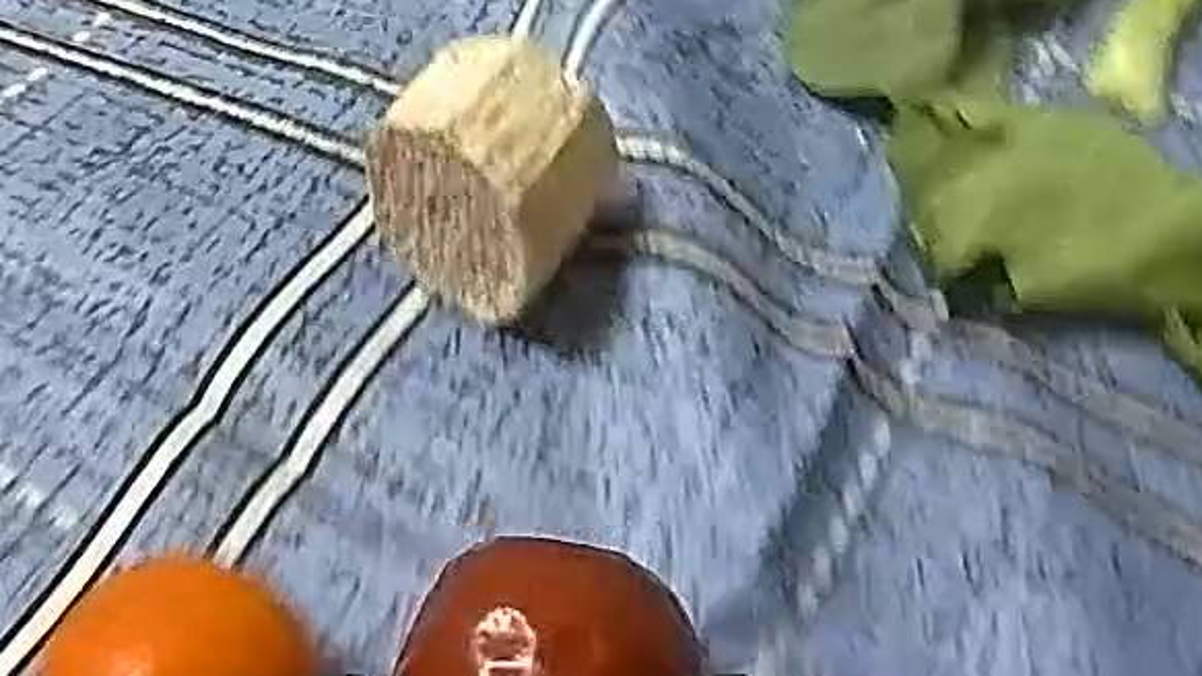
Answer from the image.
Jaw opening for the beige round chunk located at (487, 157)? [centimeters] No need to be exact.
Around 3 centimeters across.
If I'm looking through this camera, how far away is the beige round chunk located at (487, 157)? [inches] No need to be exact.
It's roughly 6 inches from the lens.
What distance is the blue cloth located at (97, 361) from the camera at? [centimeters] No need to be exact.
Estimated at 17 centimeters.
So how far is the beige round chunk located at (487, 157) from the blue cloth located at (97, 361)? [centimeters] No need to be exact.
Close to 6 centimeters.
